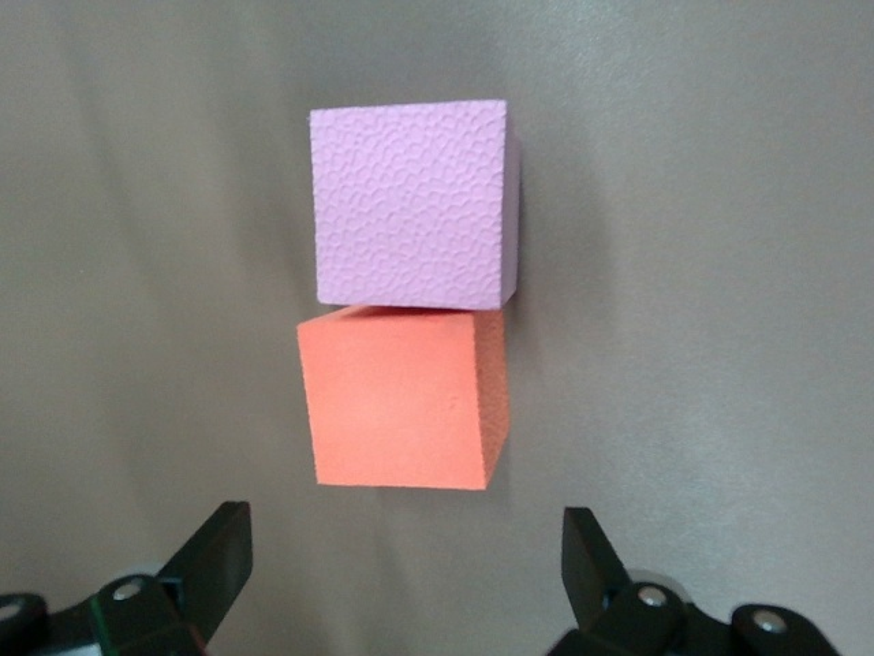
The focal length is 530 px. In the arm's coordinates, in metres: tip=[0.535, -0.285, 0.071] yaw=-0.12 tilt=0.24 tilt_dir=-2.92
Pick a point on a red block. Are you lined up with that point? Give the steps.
Red block: pixel (404, 399)
Going straight down, the gripper lands at: (457, 443)
Gap right in the image ~ -0.006 m
Gap up in the image ~ 0.038 m
Image right, in the arm's axes = (cos(yaw), sin(yaw)) = (cos(-0.12), sin(-0.12)) = (0.993, -0.120)
Image up, in the arm's axes = (-sin(yaw), cos(yaw)) = (0.120, 0.993)
Move = gap right * image right + gap up * image up = -0.006 * (0.993, -0.120) + 0.038 * (0.120, 0.993) = (-0.001, 0.038) m
New position = tip + move = (0.535, -0.285) + (-0.001, 0.038) = (0.534, -0.247) m
Length of the move = sqrt((-0.001)**2 + 0.038**2) = 0.038 m
Lined up (within 0.02 m)? 0.038 >= 0.02, so no
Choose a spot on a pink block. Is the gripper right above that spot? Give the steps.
Pink block: pixel (413, 205)
Going straight down, the gripper lands at: (457, 443)
Gap right in the image ~ 0.000 m
Gap up in the image ~ 0.100 m
Image right, in the arm's axes = (cos(yaw), sin(yaw)) = (cos(-0.12), sin(-0.12)) = (0.993, -0.120)
Image up, in the arm's axes = (-sin(yaw), cos(yaw)) = (0.120, 0.993)
Move = gap right * image right + gap up * image up = 0.000 * (0.993, -0.120) + 0.100 * (0.120, 0.993) = (0.012, 0.099) m
New position = tip + move = (0.535, -0.285) + (0.012, 0.099) = (0.547, -0.186) m
Length of the move = sqrt(0.012**2 + 0.099**2) = 0.100 m
Lined up (within 0.02 m)? 0.100 >= 0.02, so no
